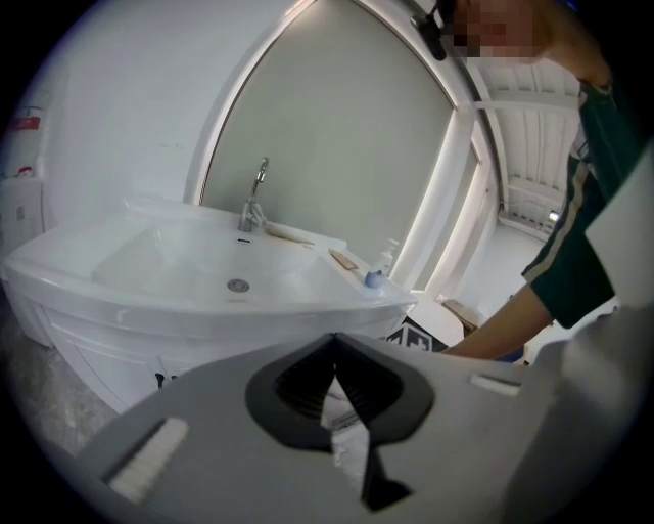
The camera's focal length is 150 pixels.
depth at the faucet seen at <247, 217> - 49 cm
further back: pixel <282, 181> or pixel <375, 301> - Pixel <282, 181>
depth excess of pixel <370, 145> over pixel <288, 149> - 17 cm
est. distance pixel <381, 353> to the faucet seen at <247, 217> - 56 cm
